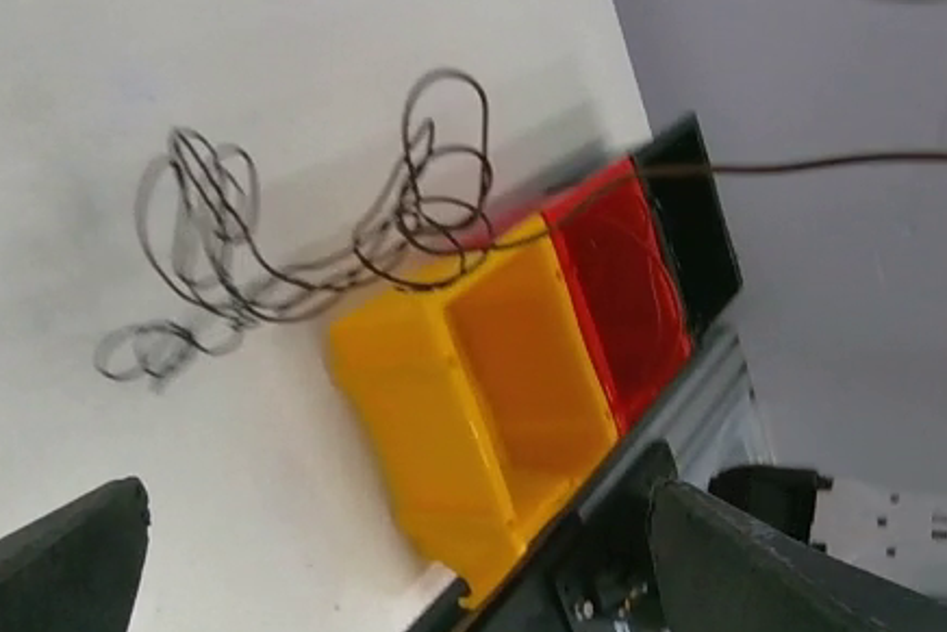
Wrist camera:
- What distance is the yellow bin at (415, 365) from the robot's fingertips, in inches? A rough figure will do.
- 10 inches.
